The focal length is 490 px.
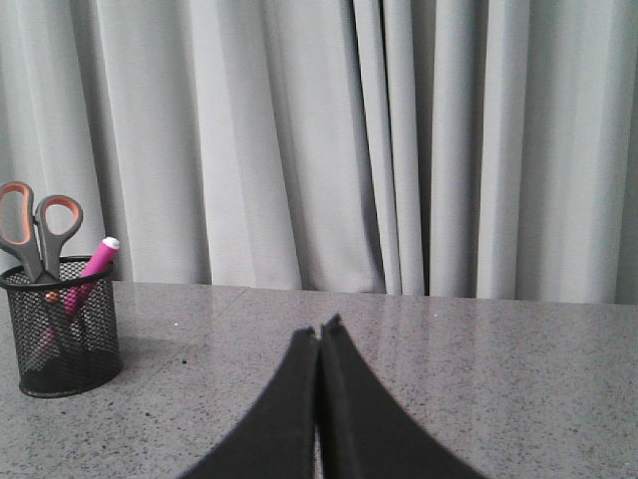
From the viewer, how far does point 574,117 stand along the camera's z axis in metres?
0.58

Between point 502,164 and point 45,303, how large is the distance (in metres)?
0.50

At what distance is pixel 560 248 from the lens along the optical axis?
2.033 ft

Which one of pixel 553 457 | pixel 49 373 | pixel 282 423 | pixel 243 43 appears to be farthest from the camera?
pixel 243 43

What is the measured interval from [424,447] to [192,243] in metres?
0.67

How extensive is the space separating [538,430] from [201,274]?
49.6 centimetres

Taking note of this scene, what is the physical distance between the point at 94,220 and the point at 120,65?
0.22 meters

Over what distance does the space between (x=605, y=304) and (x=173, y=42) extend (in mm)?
638

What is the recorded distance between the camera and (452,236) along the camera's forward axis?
0.64 m

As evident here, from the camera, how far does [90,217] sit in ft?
2.32

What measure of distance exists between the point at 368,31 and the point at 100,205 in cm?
44.7

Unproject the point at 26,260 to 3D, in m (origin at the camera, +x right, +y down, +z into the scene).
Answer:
(-0.253, 0.018, 0.431)

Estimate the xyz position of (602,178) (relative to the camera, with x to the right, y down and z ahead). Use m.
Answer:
(0.331, -0.072, 0.576)

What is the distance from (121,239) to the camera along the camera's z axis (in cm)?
73.8

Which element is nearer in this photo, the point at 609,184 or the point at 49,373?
the point at 49,373

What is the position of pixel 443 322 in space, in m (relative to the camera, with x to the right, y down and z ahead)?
(0.138, 0.092, 0.544)

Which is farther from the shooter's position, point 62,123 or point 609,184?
point 62,123

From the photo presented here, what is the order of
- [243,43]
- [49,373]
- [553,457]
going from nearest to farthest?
[553,457]
[49,373]
[243,43]

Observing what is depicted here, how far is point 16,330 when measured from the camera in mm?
406

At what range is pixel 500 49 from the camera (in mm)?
571

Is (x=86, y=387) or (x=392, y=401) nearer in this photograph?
(x=392, y=401)

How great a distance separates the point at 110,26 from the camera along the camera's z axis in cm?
62.1

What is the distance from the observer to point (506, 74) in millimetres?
576
